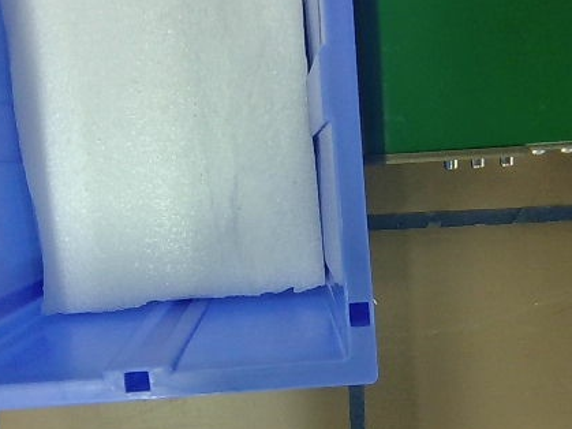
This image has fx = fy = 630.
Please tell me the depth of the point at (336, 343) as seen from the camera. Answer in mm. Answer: 289 millimeters
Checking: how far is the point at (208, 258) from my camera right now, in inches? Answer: 14.7 inches
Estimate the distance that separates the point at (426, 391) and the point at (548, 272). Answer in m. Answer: 0.109 meters
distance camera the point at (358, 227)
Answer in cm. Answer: 26.7 centimeters
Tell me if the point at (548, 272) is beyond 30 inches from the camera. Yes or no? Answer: no
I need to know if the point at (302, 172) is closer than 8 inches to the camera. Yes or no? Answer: no
